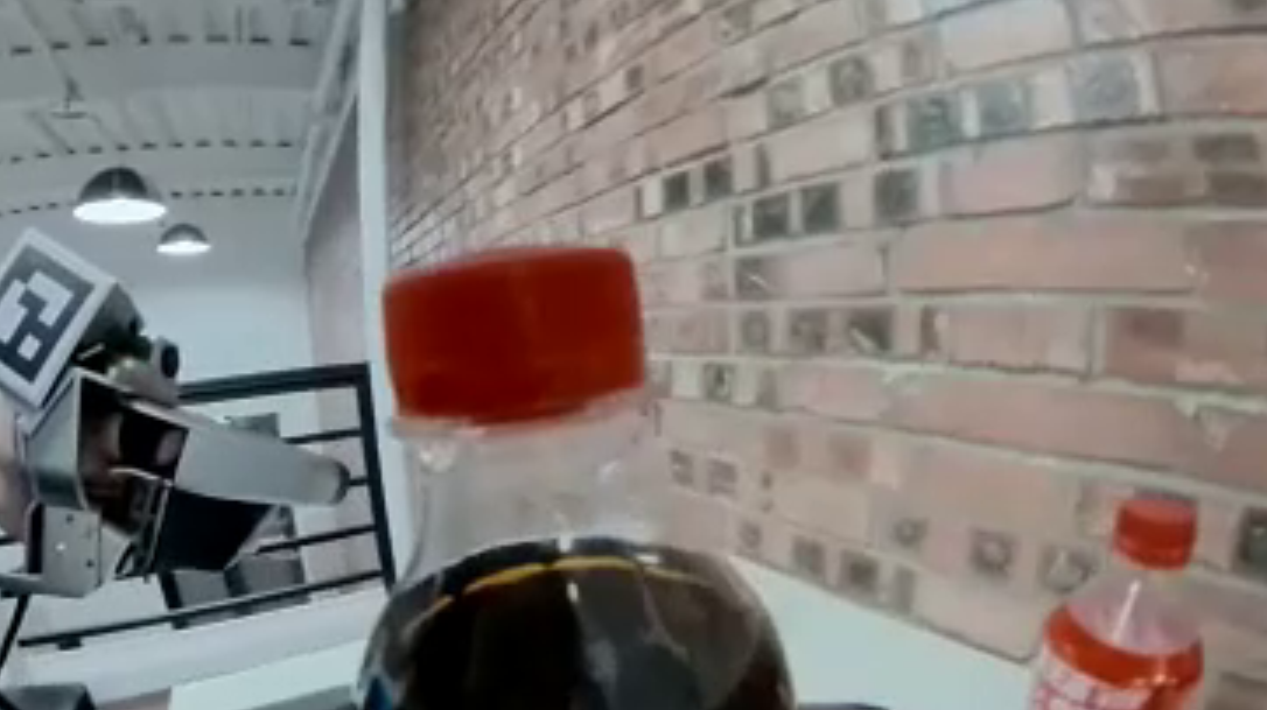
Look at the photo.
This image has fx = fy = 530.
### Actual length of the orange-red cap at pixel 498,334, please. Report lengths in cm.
It comes to about 3.7 cm.

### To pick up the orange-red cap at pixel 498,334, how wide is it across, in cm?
About 2.3 cm across.

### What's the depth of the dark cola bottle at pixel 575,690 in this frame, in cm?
Depth: 7.5 cm.

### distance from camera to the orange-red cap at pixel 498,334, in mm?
That's 71 mm.

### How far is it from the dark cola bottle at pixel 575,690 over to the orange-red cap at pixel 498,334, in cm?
They're about 5.4 cm apart.

